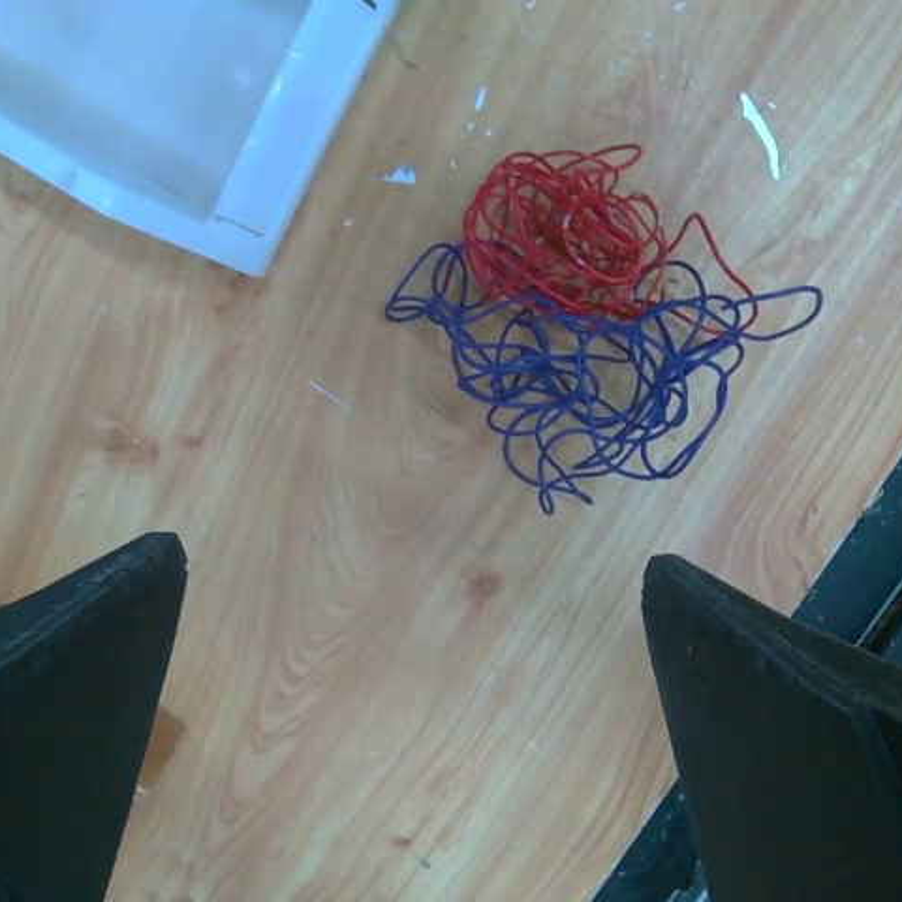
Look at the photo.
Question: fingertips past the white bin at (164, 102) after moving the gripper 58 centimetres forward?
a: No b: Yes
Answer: b

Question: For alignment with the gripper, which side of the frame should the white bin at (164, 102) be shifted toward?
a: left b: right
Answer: b

